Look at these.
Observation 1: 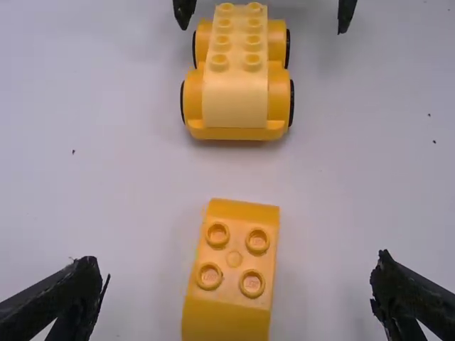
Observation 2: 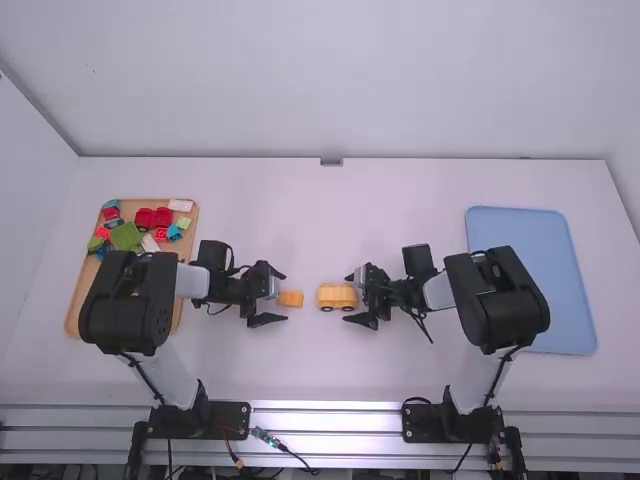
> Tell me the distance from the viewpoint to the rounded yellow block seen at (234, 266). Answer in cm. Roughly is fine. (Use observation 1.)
approx. 10 centimetres
